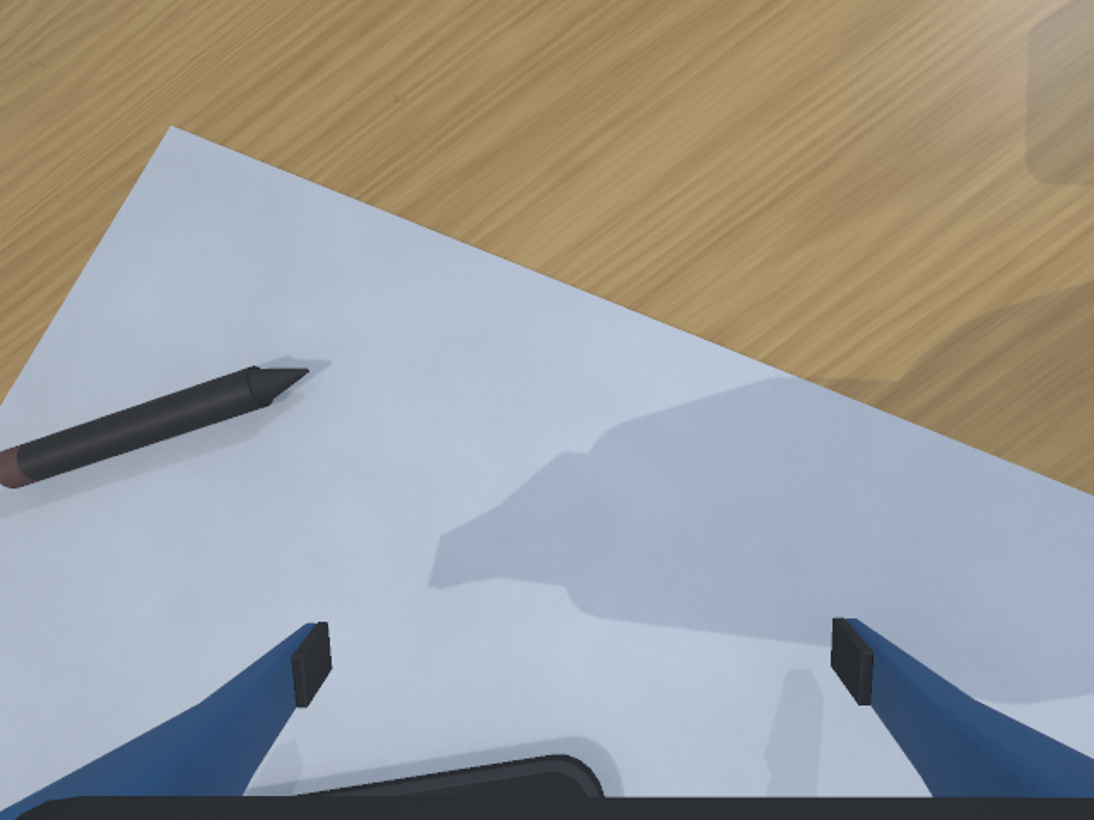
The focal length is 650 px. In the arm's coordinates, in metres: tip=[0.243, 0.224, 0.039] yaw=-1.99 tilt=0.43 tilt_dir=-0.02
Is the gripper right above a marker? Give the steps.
Marker: pixel (144, 424)
Where the gripper would land: (590, 633)
Error right in the image ≈ -0.129 m
Error up in the image ≈ 0.058 m
Image right, in the arm's axes = (cos(yaw), sin(yaw)) = (cos(-1.99), sin(-1.99)) = (-0.407, -0.913)
Image up, in the arm's axes = (-sin(yaw), cos(yaw)) = (0.913, -0.407)
Move = error right * image right + error up * image up = -0.129 * (-0.407, -0.913) + 0.058 * (0.913, -0.407) = (0.105, 0.094) m
Target = tip + move = (0.243, 0.224) + (0.105, 0.094) = (0.348, 0.318) m
Length of the move = sqrt(0.105^2 + 0.094^2) = 0.141 m
Lined up (within 0.02 m)? 0.141 >= 0.02, so no
